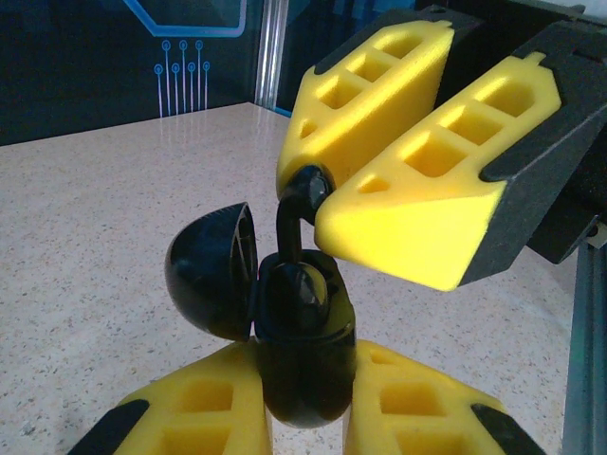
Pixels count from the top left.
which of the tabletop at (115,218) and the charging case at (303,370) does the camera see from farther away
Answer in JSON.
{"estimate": "tabletop"}
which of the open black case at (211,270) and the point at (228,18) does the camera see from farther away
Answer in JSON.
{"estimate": "point at (228,18)"}
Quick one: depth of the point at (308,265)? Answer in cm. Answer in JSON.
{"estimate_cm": 7.3}
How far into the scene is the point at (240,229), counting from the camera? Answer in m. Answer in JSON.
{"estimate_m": 0.084}
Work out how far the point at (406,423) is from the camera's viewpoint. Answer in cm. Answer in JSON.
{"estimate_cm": 5.5}
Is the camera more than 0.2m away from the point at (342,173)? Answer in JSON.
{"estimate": false}
